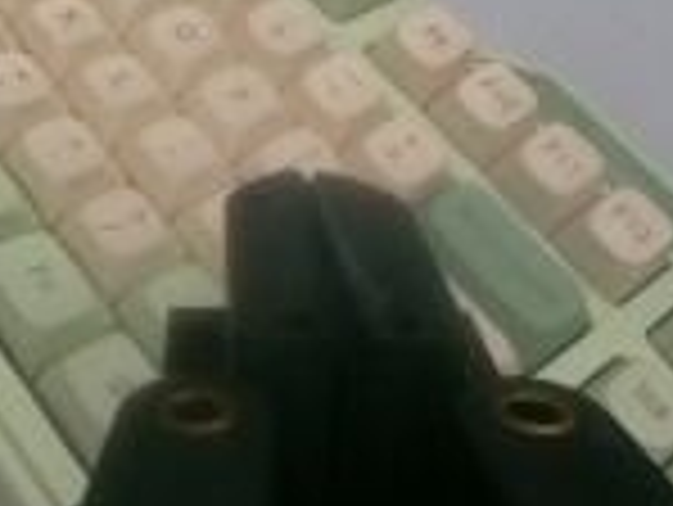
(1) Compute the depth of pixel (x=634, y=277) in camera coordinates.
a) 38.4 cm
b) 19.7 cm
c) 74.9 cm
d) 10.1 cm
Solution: b
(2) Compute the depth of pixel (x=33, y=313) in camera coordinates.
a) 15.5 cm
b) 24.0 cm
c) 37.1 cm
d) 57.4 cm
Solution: a
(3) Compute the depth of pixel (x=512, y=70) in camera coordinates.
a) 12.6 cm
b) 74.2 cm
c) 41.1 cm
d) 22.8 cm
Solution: d
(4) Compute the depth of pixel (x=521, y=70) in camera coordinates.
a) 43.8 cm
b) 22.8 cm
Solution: b
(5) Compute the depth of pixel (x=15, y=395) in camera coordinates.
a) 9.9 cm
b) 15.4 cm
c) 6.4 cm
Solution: b
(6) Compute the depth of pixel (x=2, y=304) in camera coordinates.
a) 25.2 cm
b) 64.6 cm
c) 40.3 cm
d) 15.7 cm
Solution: d
